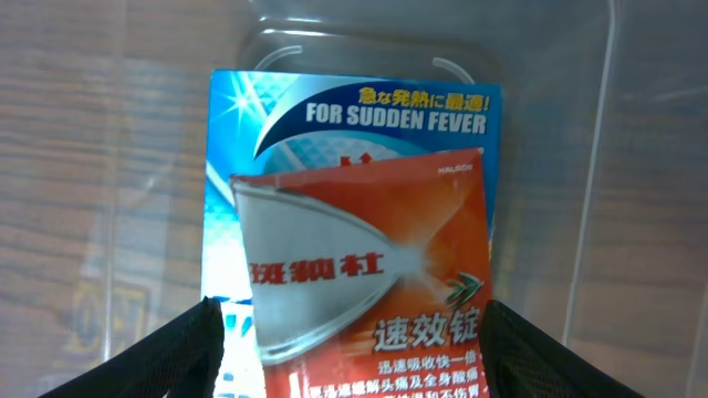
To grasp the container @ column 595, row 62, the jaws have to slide right.
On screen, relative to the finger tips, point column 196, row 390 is lower.
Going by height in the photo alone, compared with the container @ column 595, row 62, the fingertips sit lower.
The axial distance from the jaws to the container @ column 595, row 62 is 8.7 cm.
